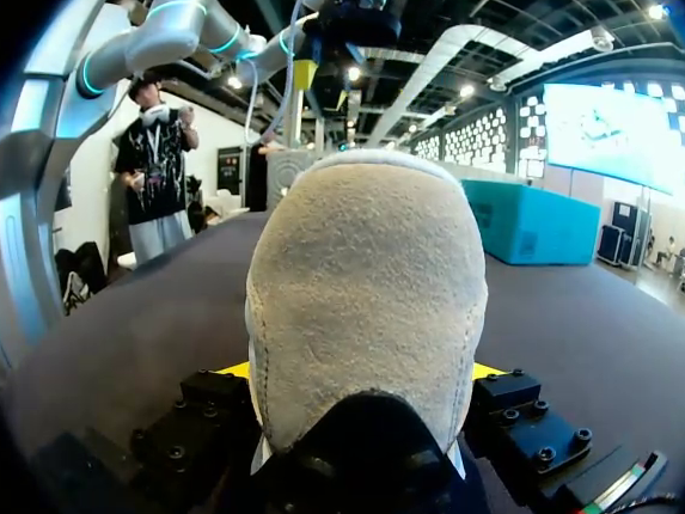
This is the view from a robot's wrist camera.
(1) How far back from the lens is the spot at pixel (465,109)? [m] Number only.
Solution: 5.70
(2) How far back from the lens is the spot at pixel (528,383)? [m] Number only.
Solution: 0.06
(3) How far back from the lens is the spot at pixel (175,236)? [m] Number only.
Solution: 1.27
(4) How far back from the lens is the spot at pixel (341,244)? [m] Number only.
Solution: 0.06
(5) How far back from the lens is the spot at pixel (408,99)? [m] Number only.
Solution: 5.82
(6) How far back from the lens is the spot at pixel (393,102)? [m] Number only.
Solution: 6.16
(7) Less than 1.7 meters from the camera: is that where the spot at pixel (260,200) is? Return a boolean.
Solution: false
